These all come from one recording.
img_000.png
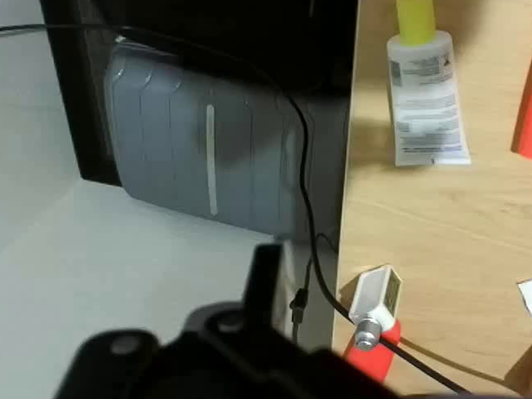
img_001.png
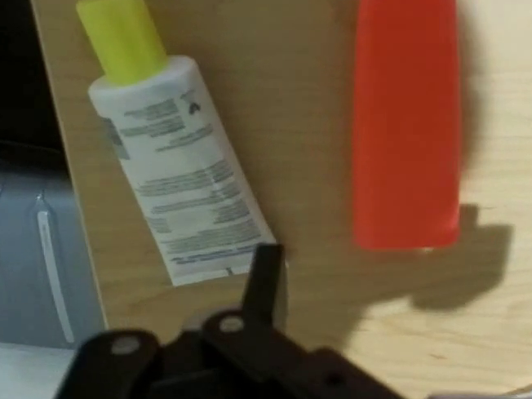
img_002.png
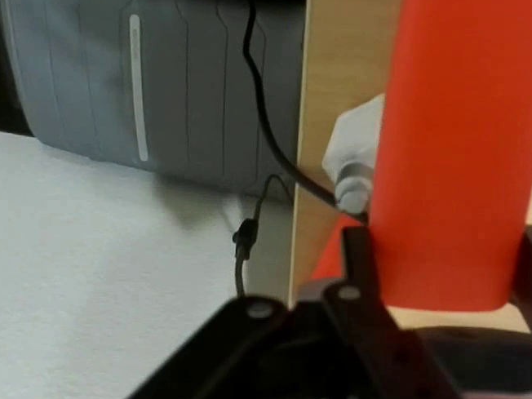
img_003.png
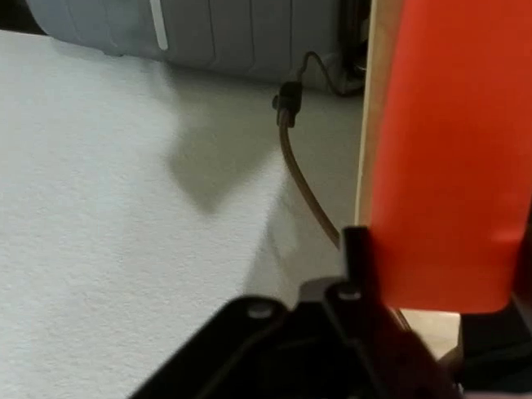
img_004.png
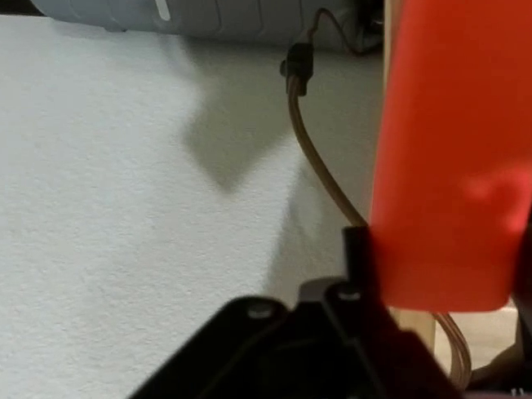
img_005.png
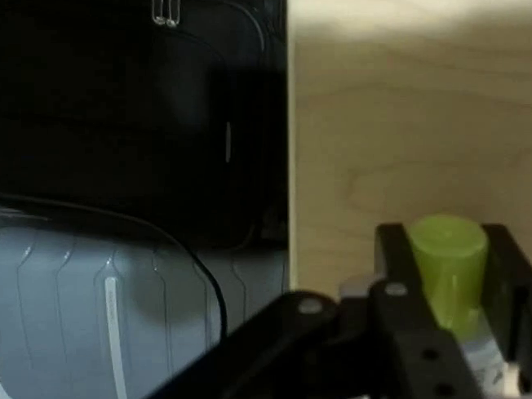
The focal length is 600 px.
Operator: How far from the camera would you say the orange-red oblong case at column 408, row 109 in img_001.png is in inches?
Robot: 7.8
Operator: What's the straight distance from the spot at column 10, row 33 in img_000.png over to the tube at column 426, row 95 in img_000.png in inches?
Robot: 40.2
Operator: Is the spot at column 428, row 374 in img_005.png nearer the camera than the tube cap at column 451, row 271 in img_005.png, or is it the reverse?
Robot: spot at column 428, row 374 in img_005.png
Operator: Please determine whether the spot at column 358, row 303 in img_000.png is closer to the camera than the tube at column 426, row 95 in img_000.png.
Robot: no
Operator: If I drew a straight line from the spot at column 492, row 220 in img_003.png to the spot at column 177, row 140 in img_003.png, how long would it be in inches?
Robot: 29.5
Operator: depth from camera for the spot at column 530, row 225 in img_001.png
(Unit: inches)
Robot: 9.5
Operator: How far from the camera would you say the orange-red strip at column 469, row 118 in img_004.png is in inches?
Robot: 5.4
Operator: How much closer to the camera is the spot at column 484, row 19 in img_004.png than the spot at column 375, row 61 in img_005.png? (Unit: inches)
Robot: 1.5
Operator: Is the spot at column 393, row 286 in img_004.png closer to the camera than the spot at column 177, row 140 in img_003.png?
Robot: yes
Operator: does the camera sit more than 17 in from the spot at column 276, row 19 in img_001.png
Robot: no
